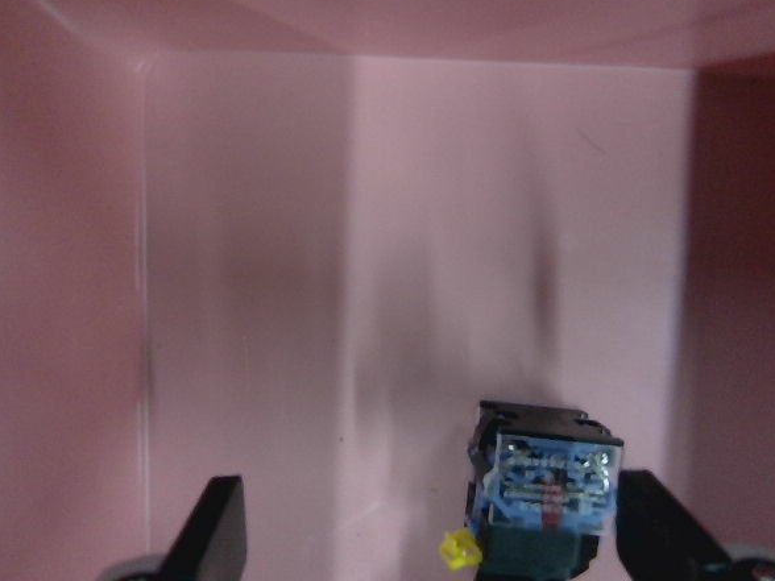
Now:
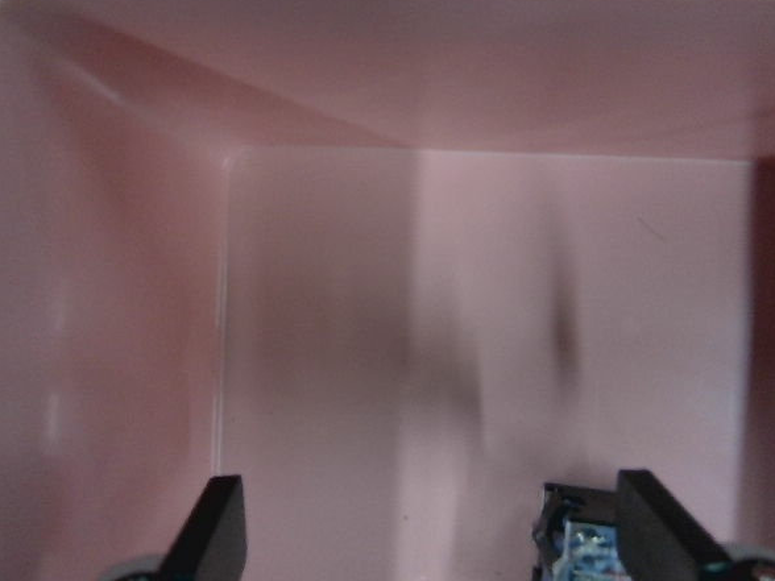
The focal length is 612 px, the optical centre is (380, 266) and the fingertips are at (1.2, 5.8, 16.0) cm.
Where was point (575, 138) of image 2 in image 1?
[514, 42]
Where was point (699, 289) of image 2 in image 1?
[637, 203]
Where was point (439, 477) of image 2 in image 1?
[374, 399]
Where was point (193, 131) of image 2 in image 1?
[106, 34]
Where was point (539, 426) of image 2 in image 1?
[476, 345]
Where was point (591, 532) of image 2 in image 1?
[521, 444]
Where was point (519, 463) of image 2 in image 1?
[455, 381]
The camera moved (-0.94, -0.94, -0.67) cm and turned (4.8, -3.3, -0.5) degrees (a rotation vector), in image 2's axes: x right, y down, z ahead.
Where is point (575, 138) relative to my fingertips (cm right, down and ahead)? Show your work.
In image 1: (514, 42)
Lens distortion: small
Without the rotation = (514, 42) rotated by (-4.8, 3.3, 0.5) degrees = (549, 97)
Shift in y = 97 - 138 = -41 px
Pixels from centre = 97 - 266 = -169 px
Depth = (focal length * move down - pixels from centre * move ahead) / shift = (612 * (-0.94) - (-169) * (-0.67)) / (-41) = (-575.28 - 113.23) / (-41) = -688.51 / (-41) = 16.8 cm
Right of the camera = (x - centre x) * depth / focal length = (575 - 380) * 16.8 / 612 = 5.4 cm
Down from the camera = (y - centre y) * depth / focal length = (138 - 266) * 16.8 / 612 = -3.5 cm
From the fingertips = (right, down, depth) - fingertips = (5.4, -3.5, 16.8) - (1.2, 5.8, 16.0) = (4.2, -9.3, 0.8) cm
If I closed now, would that point be between the fingertips? no
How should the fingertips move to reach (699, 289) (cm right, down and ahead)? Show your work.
In image 1: (637, 203)
Lens distortion: small
Without the rotation = (637, 203) rotated by (-4.8, 3.3, 0.5) degrees = (678, 256)
Shift in y = 256 - 289 = -33 px
Pixels from centre = 256 - 266 = -10 px
Depth = (focal length * move down - pixels from centre * move ahead) / shift = (612 * (-0.94) - (-10) * (-0.67)) / (-33) = (-575.28 - 6.7) / (-33) = -581.98 / (-33) = 17.6 cm
Right of the camera = (x - centre x) * depth / focal length = (699 - 380) * 17.6 / 612 = 9.2 cm
Down from the camera = (y - centre y) * depth / focal length = (289 - 266) * 17.6 / 612 = 0.7 cm
From the fingertips = (right, down, depth) - fingertips = (9.2, 0.7, 17.6) - (1.2, 5.8, 16.0) = (8.0, -5.1, 1.6) cm
If I closed now, would that point be between the fingertips? no
